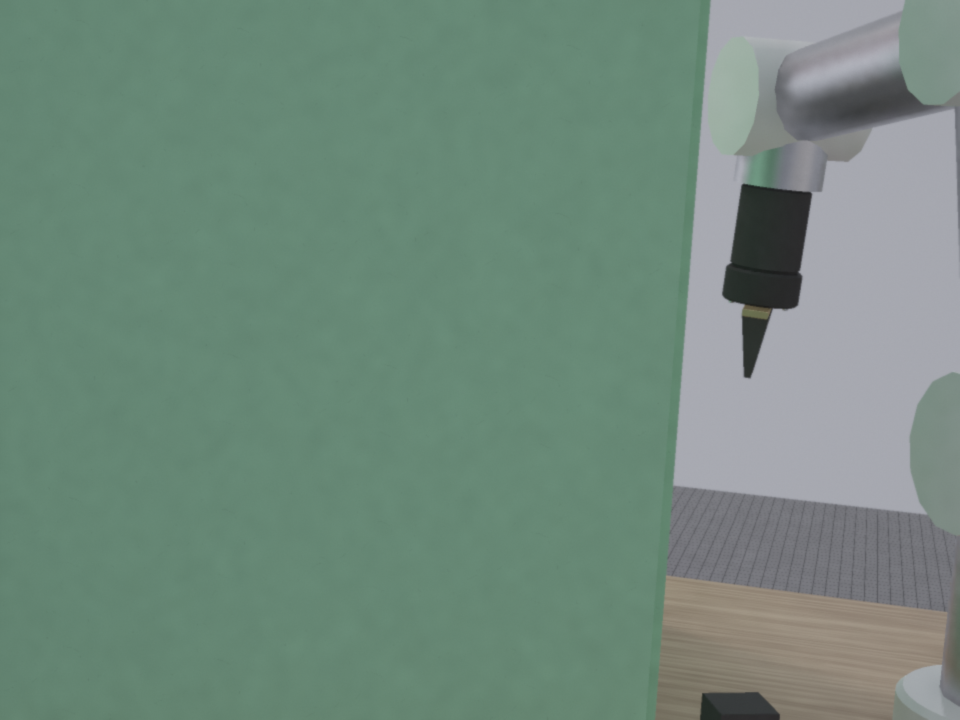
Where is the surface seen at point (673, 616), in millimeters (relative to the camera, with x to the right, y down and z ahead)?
(150, 199, 1112)

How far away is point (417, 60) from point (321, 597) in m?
0.296

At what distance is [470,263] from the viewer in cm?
75.8

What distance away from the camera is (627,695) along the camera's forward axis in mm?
784

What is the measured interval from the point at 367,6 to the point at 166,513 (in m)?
0.296

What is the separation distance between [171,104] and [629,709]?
410 mm

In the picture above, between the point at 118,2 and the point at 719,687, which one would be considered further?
the point at 719,687

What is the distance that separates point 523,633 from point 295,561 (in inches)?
5.17

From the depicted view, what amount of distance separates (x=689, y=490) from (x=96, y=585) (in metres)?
4.867

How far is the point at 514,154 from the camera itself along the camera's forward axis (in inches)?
29.45

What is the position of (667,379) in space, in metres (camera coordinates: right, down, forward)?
(0.099, 0.010, 0.758)

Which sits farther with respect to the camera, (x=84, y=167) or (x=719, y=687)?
(x=719, y=687)

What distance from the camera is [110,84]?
76.0cm

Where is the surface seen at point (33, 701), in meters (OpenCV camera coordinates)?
(-0.253, 0.194, 0.813)

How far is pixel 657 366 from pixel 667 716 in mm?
272

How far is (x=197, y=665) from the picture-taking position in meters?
0.802

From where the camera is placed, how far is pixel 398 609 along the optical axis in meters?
0.788

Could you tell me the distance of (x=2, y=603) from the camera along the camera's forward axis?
80.6 cm

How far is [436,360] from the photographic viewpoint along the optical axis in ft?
2.515

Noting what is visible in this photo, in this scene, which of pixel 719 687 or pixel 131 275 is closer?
pixel 131 275

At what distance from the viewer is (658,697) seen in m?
0.942
